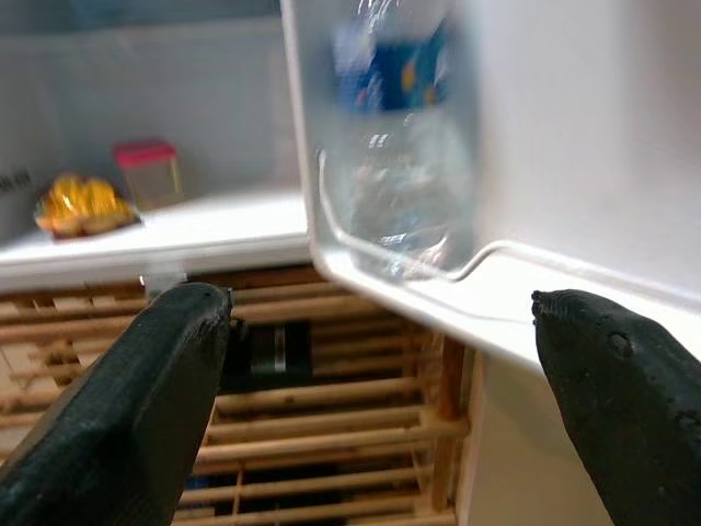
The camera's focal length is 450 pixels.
* **point 463,139 distance to camera (m):** 0.243
* **point 19,407 distance to camera (m):** 0.526
* **point 153,260 distance to camera (m):** 0.432
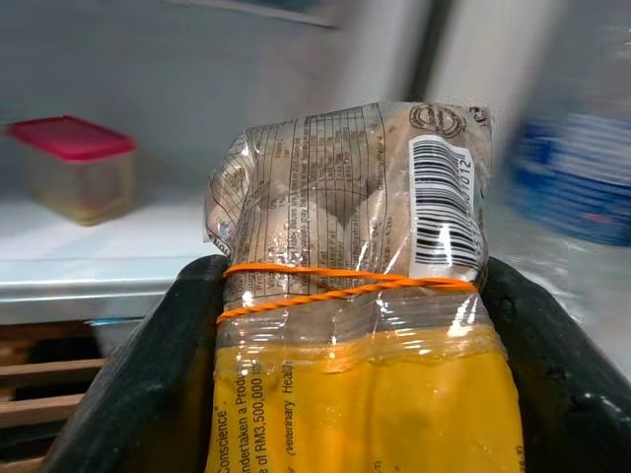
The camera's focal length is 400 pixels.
* **point 49,283 distance to camera (m):** 0.298
* **point 146,255 distance to camera (m):** 0.341
* **point 16,269 distance to camera (m):** 0.303
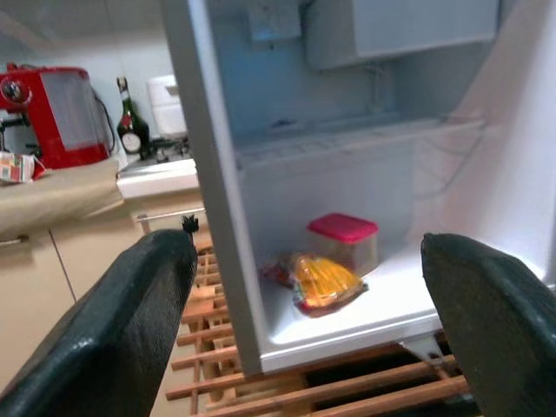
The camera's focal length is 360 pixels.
* **point 384,69 distance to camera (m):** 0.672
* **point 74,147 distance to camera (m):** 1.024
* **point 387,82 distance to camera (m):** 0.680
